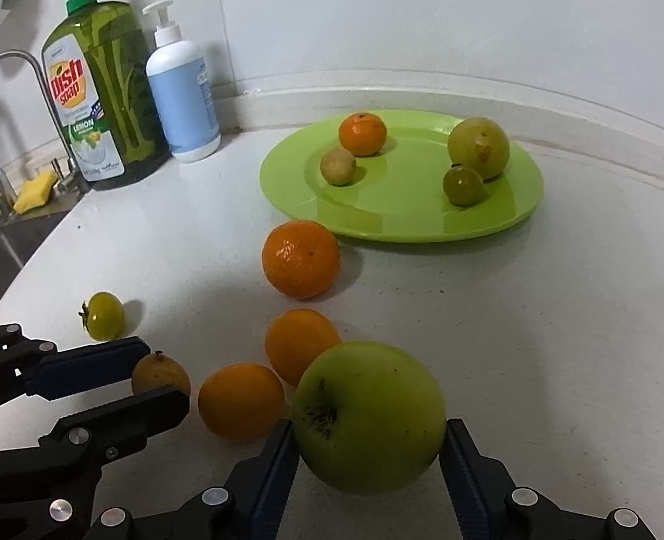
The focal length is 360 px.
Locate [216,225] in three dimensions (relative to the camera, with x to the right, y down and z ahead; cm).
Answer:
(-8.8, -3.5, 26.5)

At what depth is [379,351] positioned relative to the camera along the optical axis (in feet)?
0.34

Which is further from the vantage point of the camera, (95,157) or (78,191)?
(78,191)

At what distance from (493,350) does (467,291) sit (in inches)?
1.59

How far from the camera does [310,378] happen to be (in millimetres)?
106

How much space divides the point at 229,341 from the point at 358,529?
0.375ft

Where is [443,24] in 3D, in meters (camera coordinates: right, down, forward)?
(0.101, -0.253, 0.291)

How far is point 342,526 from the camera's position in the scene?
11.3 centimetres

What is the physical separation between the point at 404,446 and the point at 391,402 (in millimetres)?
13

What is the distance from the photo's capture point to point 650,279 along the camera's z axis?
0.606ft

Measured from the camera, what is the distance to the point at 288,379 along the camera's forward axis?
0.15 m

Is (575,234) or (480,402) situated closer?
(480,402)

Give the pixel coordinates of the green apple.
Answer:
[368,417]

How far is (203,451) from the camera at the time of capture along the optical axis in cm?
14.1

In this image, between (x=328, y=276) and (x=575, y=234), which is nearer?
(x=328, y=276)

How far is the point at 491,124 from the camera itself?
0.786 feet

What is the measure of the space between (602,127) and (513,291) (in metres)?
0.28

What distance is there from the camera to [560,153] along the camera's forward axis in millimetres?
318
